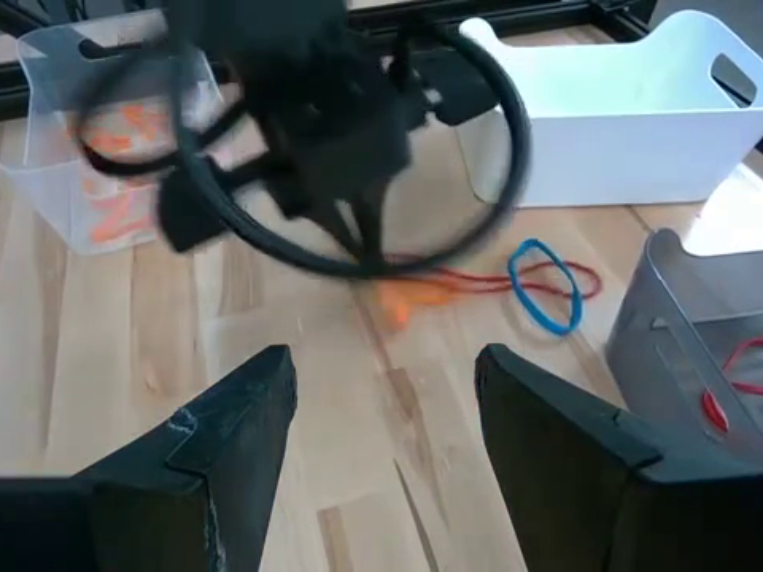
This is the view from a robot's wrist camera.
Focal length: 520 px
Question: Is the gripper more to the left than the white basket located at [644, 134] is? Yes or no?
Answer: Yes.

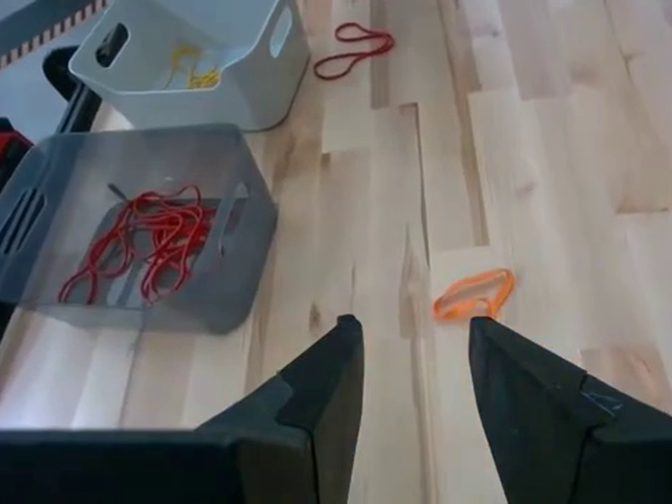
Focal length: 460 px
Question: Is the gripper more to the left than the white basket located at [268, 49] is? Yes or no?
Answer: No.

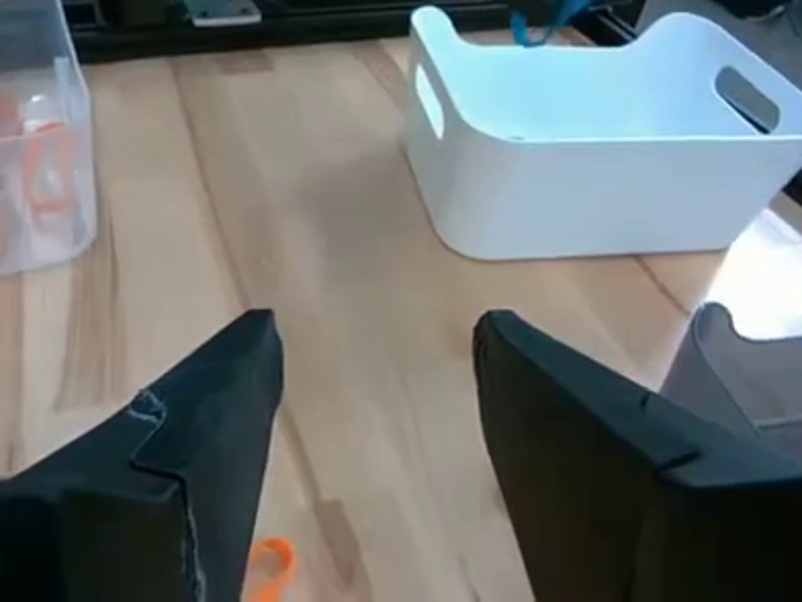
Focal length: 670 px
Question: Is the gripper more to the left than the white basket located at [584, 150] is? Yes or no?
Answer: Yes.

